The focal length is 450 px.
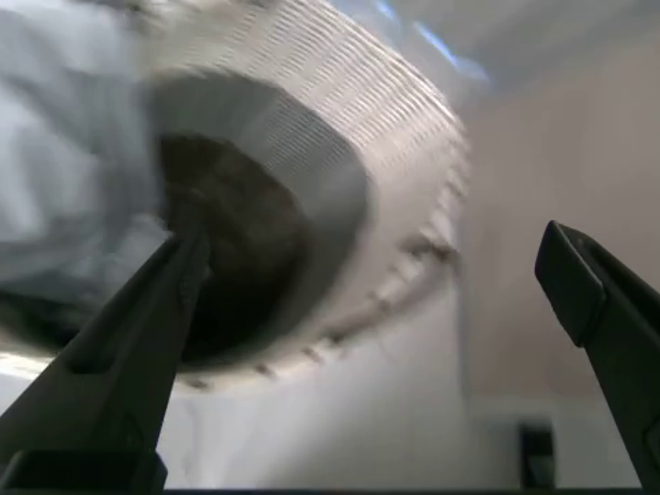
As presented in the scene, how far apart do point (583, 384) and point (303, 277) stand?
589mm

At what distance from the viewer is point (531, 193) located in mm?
1030

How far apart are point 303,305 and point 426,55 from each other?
0.933 metres

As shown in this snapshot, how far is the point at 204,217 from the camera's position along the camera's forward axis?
778 mm

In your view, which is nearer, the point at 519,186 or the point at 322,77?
the point at 322,77

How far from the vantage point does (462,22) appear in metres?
1.158

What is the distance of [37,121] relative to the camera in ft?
0.902

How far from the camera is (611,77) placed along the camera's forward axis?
0.947m

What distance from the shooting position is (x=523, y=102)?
1111mm

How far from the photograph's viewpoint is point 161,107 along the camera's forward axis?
55.6 cm

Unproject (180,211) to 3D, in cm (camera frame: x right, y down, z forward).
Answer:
(-25.5, -6.2, 76.6)

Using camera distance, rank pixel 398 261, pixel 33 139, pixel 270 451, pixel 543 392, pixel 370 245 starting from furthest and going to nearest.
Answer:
pixel 543 392, pixel 270 451, pixel 370 245, pixel 398 261, pixel 33 139

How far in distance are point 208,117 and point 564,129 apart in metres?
0.815

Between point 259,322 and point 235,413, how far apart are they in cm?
16.3

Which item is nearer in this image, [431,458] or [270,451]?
[270,451]

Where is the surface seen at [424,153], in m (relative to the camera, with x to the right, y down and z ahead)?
(0.122, -0.122, 0.573)

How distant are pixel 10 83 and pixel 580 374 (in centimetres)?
95.2

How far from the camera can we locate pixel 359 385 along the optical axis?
87.9 centimetres

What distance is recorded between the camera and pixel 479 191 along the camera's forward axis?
1.151m

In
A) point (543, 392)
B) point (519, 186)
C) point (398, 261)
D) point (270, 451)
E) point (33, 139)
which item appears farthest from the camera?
point (519, 186)

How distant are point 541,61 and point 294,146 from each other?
3.079ft

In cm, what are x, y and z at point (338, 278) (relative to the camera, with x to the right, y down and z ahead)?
(1.2, 4.0, 57.7)
